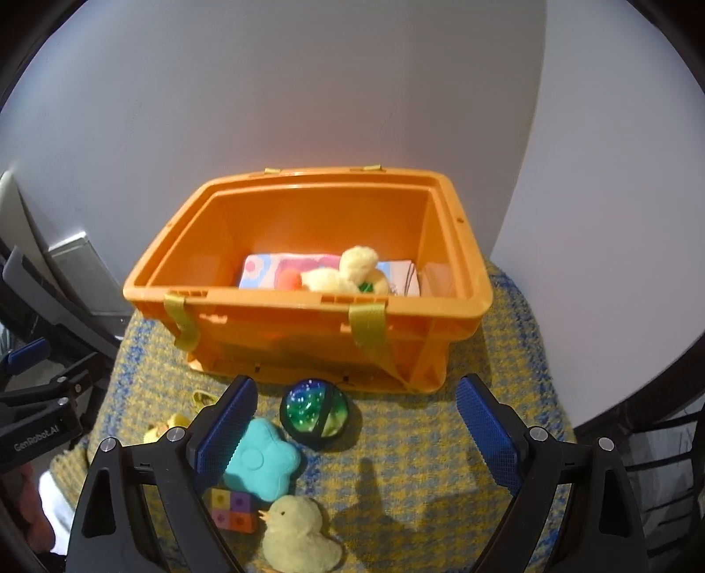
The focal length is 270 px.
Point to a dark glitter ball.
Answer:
(315, 412)

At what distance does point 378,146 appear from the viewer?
33.6cm

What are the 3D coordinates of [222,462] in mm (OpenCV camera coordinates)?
(-43, 56, 74)

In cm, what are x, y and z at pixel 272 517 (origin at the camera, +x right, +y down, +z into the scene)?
(-6.1, 17.6, 15.9)

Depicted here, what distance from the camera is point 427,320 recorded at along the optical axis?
0.527 ft

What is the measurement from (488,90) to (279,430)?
1.620 ft

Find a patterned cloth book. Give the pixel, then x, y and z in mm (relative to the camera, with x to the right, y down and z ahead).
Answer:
[273,269], at (-97, -39, 348)

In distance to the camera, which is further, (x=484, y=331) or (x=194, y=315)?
(x=484, y=331)

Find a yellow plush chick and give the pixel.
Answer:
[300, 536]

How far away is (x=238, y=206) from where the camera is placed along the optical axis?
30.1cm

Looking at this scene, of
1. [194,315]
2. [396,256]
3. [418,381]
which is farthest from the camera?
[396,256]

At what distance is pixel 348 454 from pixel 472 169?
42.2 centimetres

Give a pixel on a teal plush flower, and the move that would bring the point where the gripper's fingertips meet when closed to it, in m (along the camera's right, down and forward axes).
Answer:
[262,461], offset (-0.077, 0.110, 0.075)

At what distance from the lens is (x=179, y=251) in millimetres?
240

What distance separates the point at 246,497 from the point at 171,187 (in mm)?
445

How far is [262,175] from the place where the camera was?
287 mm

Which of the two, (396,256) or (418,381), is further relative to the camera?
(396,256)

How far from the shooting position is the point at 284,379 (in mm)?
263

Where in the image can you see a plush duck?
(348, 273)

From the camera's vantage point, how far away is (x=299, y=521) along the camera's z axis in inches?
6.53

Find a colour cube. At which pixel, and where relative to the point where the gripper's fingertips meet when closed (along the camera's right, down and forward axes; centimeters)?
[231, 509], offset (-10.7, 15.6, 4.5)

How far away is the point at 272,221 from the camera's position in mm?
319

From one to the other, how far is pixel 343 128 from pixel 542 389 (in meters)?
0.419
